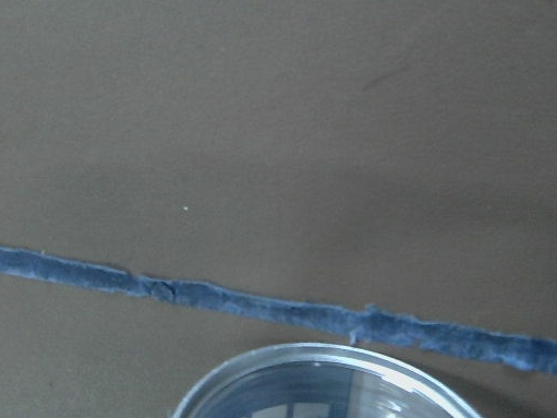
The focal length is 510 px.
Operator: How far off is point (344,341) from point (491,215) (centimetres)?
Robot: 5.3 cm.
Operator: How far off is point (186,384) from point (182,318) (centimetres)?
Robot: 2.3 cm.
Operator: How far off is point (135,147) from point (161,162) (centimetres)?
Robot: 0.8 cm.
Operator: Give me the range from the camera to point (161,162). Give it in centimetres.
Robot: 14.0 cm.
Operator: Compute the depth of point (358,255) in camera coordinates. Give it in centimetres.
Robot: 13.6 cm.
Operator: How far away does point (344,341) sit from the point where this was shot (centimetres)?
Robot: 14.3 cm.
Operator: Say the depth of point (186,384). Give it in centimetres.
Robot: 16.1 cm.
